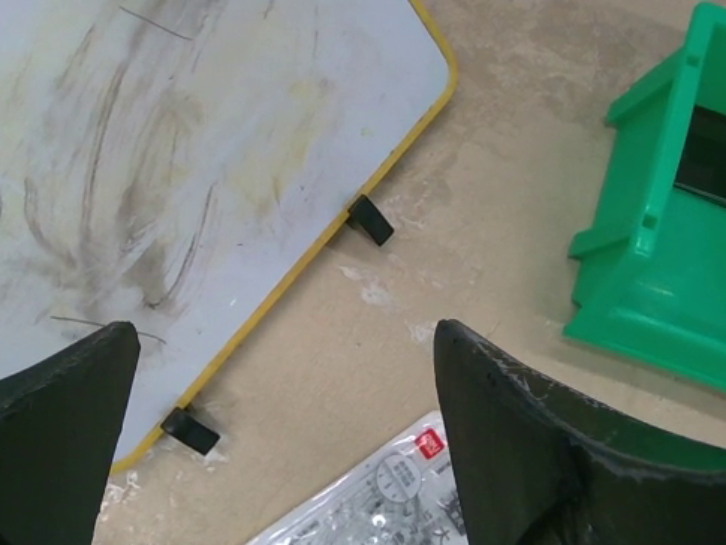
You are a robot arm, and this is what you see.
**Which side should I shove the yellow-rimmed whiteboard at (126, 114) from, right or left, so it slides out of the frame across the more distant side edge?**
left

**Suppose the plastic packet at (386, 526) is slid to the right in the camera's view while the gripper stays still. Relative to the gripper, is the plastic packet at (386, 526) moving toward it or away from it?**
away from it

